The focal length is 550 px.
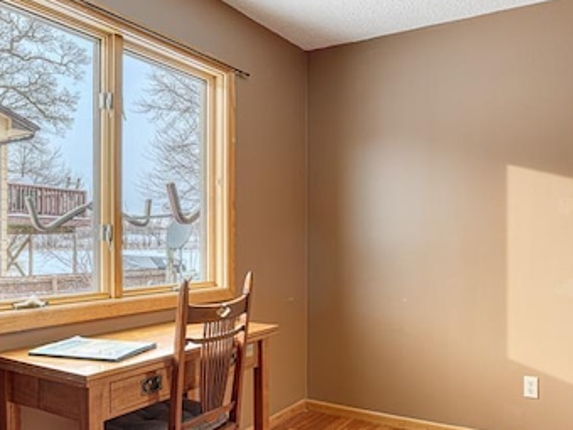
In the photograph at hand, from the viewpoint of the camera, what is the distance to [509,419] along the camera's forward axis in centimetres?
305

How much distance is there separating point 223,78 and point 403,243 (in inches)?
58.4

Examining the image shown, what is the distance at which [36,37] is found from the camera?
88.4 inches

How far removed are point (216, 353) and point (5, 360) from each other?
72 centimetres

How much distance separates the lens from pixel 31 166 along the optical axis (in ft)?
7.16

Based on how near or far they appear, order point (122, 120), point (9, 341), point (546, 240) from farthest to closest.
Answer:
1. point (546, 240)
2. point (122, 120)
3. point (9, 341)

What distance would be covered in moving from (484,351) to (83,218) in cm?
232

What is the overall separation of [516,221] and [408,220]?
65cm

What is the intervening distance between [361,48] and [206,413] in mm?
2606

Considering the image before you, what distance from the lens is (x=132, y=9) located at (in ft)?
8.39

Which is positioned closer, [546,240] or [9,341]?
[9,341]

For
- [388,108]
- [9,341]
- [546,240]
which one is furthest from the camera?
[388,108]

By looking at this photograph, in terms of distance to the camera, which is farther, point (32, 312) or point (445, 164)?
point (445, 164)

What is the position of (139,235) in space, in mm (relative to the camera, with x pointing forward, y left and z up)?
(2637, 701, -103)

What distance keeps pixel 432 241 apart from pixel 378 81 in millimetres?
1096

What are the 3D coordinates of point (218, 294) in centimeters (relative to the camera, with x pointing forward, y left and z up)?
(305, 38, -45)

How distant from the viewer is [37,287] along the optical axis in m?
2.19

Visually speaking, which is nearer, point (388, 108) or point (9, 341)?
point (9, 341)

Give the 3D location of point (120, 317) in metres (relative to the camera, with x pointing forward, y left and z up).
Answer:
(2.44, 0.74, -0.46)

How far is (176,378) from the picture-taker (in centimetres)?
191

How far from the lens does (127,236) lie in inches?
101

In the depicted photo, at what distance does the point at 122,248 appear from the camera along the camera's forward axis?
8.20 ft

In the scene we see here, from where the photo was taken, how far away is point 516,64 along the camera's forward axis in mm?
3152
